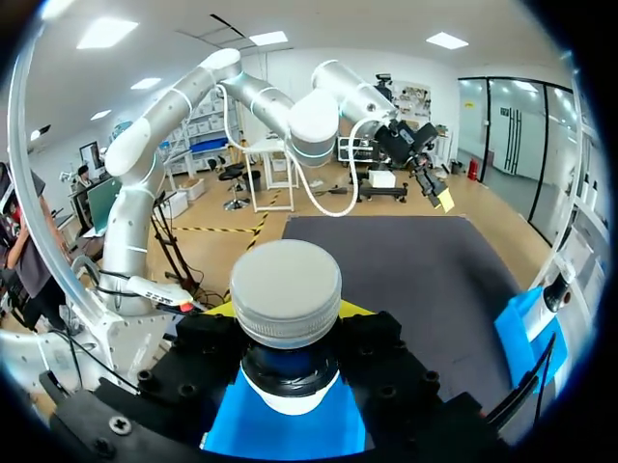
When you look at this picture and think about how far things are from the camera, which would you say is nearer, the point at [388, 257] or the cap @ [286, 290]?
the cap @ [286, 290]

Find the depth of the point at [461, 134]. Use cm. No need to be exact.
329 centimeters

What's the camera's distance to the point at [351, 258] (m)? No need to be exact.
0.48 meters

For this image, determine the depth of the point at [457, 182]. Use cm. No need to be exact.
290 centimeters

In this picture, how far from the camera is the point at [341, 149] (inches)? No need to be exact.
137 inches

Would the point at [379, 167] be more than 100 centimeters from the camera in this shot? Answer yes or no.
yes

